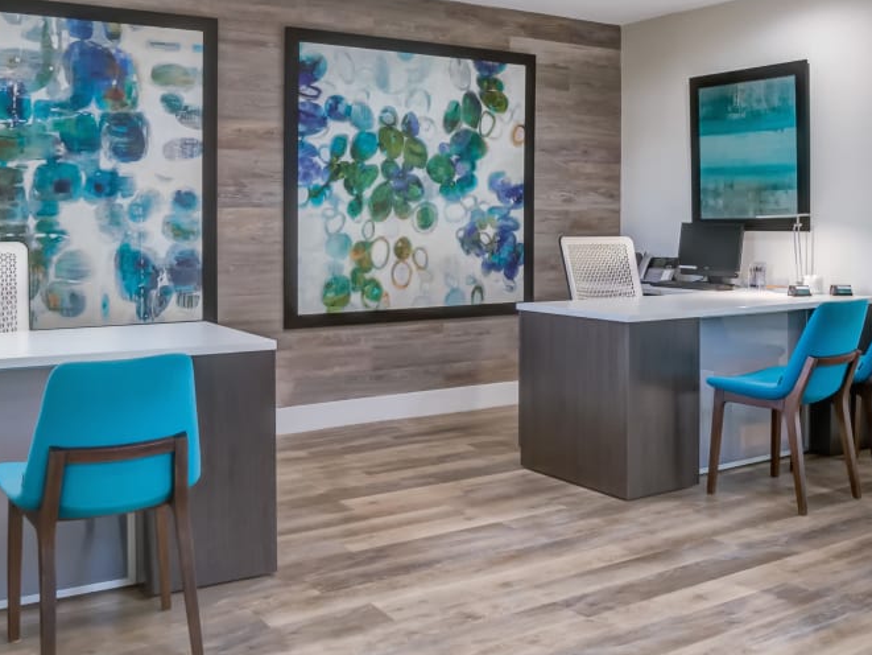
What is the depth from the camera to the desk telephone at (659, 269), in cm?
602.3
